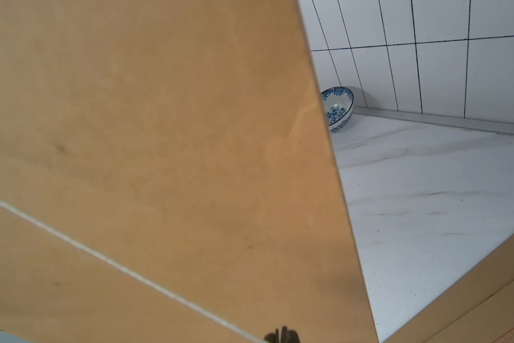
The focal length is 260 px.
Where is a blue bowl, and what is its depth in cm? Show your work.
Position in the image: (337, 96)
Endpoints: (335, 86), (344, 126)
Size in pixels = √((344 - 335)² + (126 - 86)²) = 41 px
Actual size ≈ 10.2 cm
Distance from the camera = focal length · actual size / size in pixels = 260 · 10.2 / 41 = 64.7 cm
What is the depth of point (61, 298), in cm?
14.7
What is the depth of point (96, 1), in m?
0.048
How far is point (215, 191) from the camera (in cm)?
7.9
